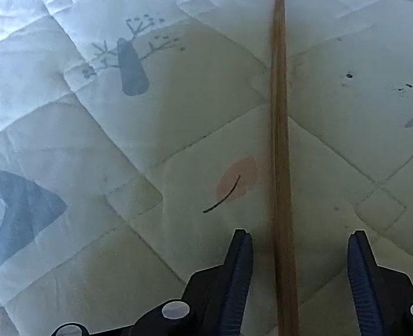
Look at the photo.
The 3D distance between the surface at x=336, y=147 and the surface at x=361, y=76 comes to 4.7 centimetres.
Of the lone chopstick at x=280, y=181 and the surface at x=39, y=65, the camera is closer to the lone chopstick at x=280, y=181.
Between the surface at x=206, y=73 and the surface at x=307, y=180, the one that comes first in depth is the surface at x=307, y=180.
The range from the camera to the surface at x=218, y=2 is 20.1 centimetres.
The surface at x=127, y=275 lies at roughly 12.5 centimetres from the camera.
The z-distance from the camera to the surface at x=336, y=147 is 14.6 centimetres.
